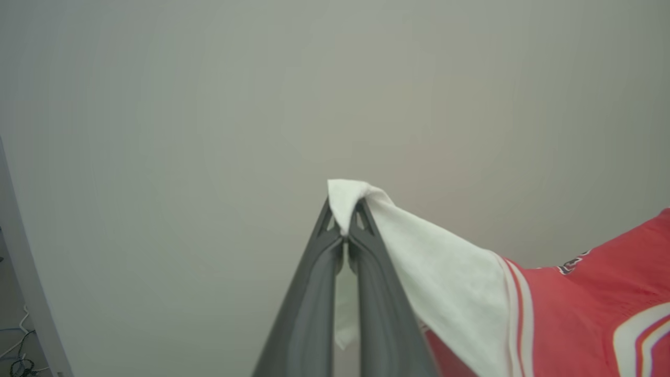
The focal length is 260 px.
> Compute the depth of the pale wall at (x=209, y=104) in camera coordinates. [millimeters] Tell me briefly.
Somewhere near 340mm.
> Based on this photo, what's the distance between point (x=140, y=56) and the pale wall at (x=209, y=104)? [millimeters] Tell me briefly.
About 100mm apart.
> Point (x=169, y=266) from point (x=449, y=155), distance? [millimeters] Tell me briefly.
Approximately 457mm.
> Is point (x=213, y=165) nearer than 200mm to the camera or not? Write 1 for yes and 0 for no.
0
> Which of these two is further from the camera: point (x=140, y=56), point (x=169, y=266)? Tell me briefly.
Point (x=169, y=266) is more distant.
